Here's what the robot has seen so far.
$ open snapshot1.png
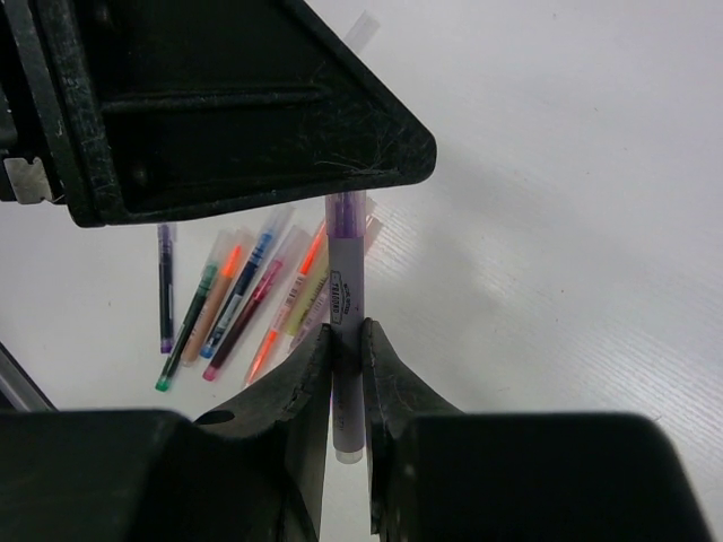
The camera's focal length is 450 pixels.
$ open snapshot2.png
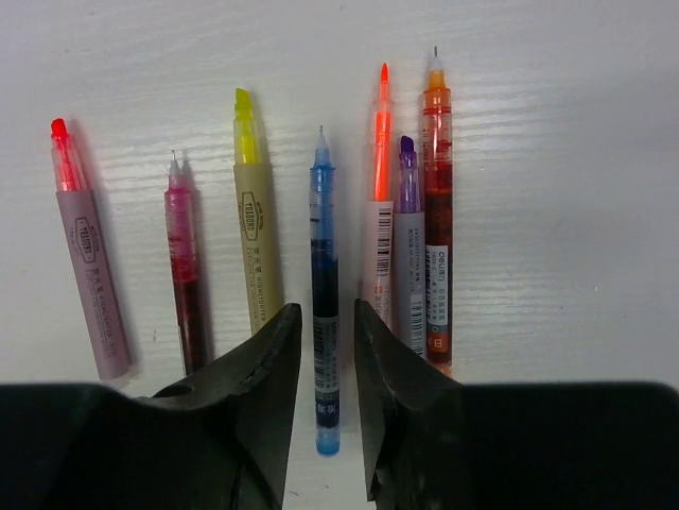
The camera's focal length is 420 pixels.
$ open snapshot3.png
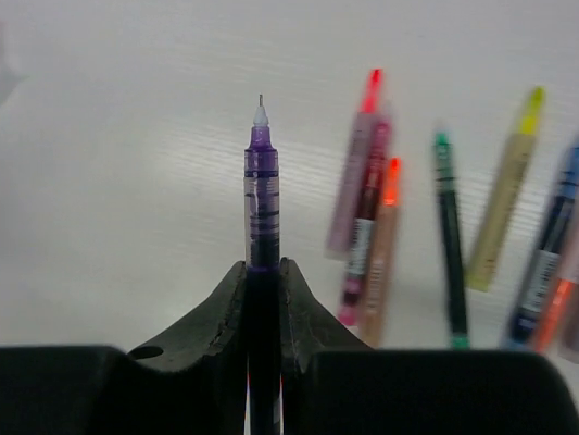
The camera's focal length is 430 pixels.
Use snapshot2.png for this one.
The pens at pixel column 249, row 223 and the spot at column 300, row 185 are 23 millimetres apart.
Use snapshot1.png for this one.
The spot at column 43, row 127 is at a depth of 86 millimetres.
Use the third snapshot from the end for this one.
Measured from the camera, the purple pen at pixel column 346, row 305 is 142 millimetres away.
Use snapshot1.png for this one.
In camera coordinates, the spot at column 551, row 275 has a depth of 287 millimetres.
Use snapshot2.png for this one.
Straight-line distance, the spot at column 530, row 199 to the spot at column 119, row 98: 152 millimetres.
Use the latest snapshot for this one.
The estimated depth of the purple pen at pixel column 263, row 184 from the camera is 122 millimetres.
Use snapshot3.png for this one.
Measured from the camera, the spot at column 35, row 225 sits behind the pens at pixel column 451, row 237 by 70 millimetres.
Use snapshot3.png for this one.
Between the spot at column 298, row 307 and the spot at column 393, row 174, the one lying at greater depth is the spot at column 393, row 174.
